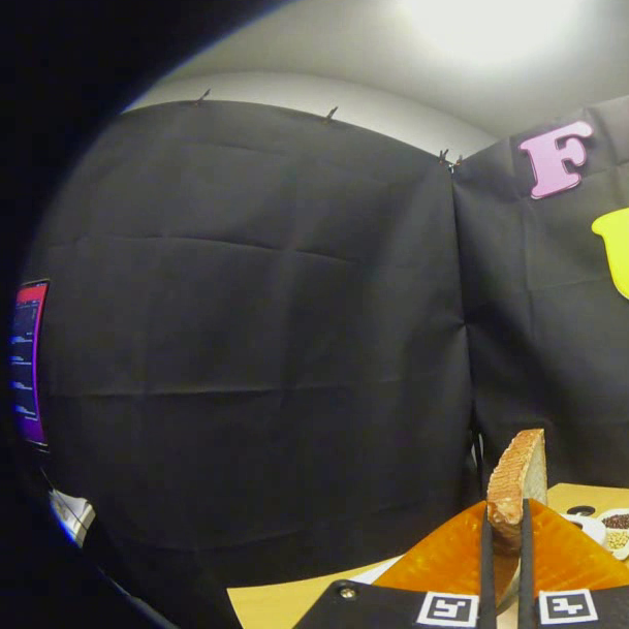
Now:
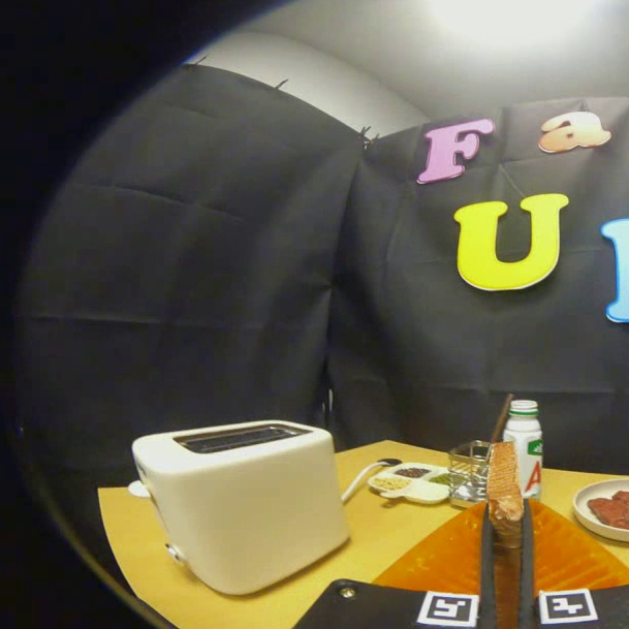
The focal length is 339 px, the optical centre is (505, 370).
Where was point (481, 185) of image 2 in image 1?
[608, 192]
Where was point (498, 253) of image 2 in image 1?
out of view
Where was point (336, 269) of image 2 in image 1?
[466, 304]
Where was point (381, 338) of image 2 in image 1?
[543, 373]
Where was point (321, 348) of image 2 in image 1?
[469, 391]
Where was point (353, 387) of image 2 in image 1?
[510, 431]
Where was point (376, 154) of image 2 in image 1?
[469, 175]
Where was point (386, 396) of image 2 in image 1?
[559, 436]
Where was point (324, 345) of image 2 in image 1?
[471, 387]
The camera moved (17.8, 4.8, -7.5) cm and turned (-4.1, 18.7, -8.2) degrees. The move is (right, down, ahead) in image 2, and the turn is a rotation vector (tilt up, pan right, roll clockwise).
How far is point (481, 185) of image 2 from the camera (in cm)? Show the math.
Match in image 1: (608, 192)
Lens distortion: too large to triangulate
Depth by eye ≈ 89.7 cm
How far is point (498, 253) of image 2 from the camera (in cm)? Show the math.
Match in image 1: out of view, so can't triangulate
Depth by eye ≈ 85.5 cm
